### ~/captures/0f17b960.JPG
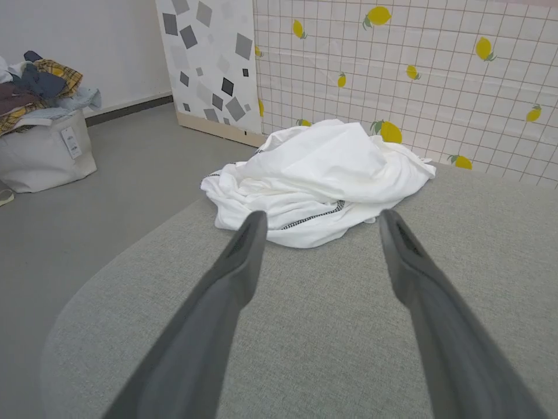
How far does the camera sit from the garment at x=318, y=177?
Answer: about 290 mm
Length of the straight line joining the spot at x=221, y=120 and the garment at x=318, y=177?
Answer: about 1197 mm
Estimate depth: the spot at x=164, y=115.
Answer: about 1769 mm
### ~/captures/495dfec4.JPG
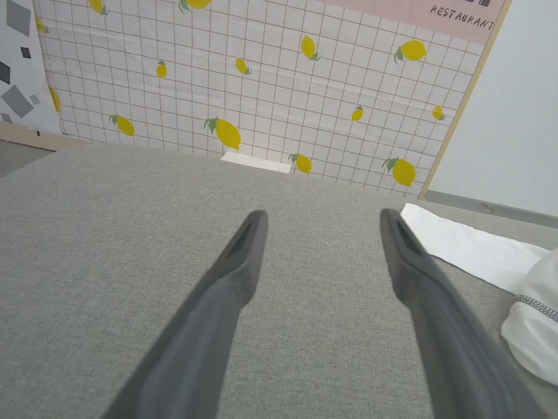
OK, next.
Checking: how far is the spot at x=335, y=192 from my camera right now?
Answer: about 400 mm
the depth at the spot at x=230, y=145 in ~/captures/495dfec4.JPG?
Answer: about 946 mm
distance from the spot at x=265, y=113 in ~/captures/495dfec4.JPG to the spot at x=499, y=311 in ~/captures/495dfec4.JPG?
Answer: about 778 mm
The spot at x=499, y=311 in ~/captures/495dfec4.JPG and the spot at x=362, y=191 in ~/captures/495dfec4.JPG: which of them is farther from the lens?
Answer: the spot at x=362, y=191 in ~/captures/495dfec4.JPG
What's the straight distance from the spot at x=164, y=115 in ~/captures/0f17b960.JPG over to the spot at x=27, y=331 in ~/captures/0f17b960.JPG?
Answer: about 1388 mm
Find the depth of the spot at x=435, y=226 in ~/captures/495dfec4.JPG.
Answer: about 352 mm
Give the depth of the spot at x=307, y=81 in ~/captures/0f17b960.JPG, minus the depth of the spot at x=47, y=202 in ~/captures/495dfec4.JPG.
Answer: 720 mm
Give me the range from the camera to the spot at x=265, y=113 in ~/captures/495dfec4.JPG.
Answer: about 868 mm
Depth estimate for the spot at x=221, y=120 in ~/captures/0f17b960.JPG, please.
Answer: about 1376 mm
